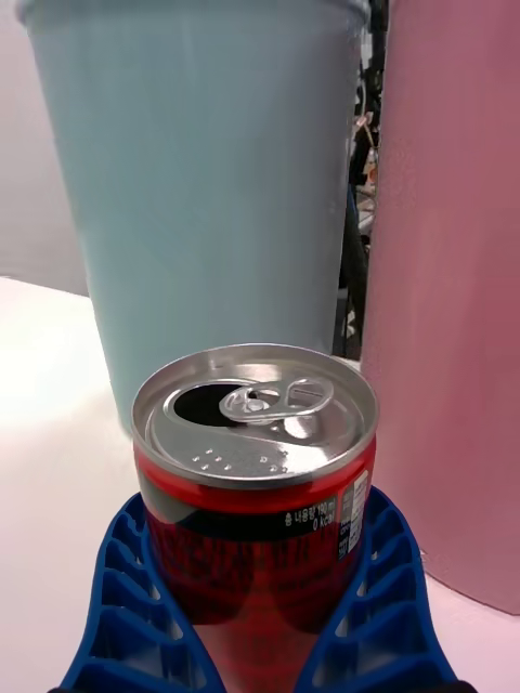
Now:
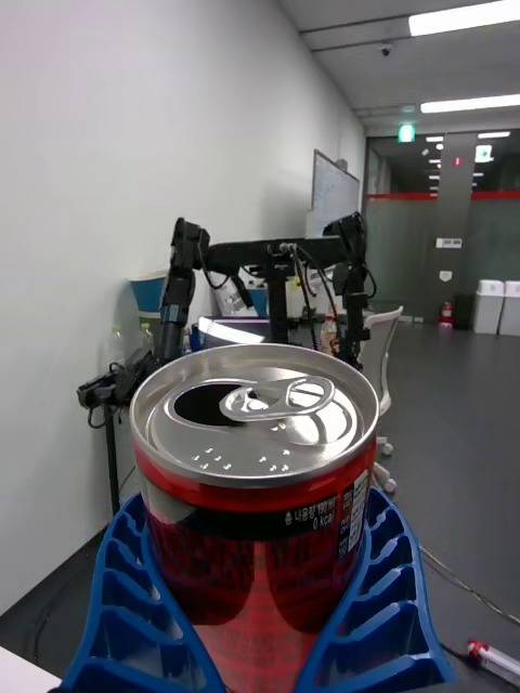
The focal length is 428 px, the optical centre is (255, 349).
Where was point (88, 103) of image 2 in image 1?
out of view
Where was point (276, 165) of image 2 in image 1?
out of view
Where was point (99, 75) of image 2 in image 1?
out of view
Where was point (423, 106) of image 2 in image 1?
out of view
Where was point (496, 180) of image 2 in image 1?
out of view
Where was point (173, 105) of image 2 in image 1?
out of view
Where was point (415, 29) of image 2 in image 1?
out of view
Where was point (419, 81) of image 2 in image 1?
out of view
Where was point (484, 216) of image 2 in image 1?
out of view
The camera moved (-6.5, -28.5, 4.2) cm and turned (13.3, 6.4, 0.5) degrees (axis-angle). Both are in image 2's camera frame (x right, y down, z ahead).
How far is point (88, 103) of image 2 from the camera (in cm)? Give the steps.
Match in image 1: out of view, so can't triangulate
Depth by eye ≈ 148.5 cm
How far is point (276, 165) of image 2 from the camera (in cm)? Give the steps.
Match in image 1: out of view, so can't triangulate
Depth by eye ≈ 313.7 cm
